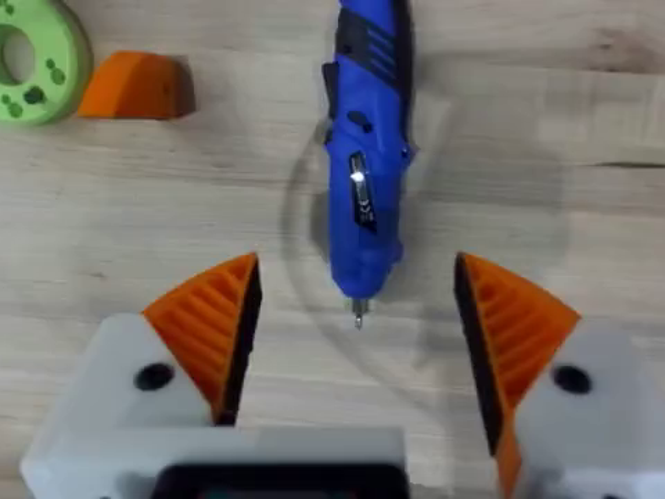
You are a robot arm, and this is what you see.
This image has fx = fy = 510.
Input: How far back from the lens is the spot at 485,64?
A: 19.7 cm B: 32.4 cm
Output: B
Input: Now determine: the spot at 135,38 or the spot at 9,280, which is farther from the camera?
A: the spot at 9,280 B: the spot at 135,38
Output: A
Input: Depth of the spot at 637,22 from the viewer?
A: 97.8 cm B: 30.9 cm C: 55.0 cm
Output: B
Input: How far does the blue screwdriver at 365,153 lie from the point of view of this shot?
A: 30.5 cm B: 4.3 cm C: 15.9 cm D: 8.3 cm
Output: A
